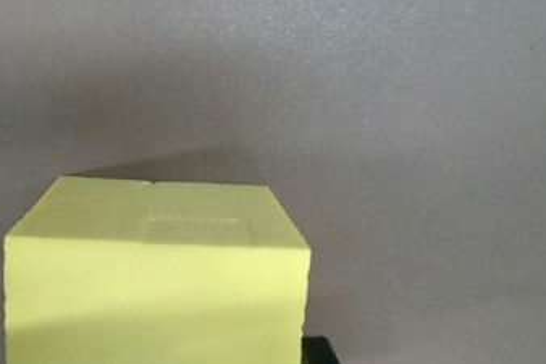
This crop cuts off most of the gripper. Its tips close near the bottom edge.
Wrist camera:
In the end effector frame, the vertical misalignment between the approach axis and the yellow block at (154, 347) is 19 mm up.
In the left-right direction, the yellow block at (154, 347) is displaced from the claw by 4 mm to the right.
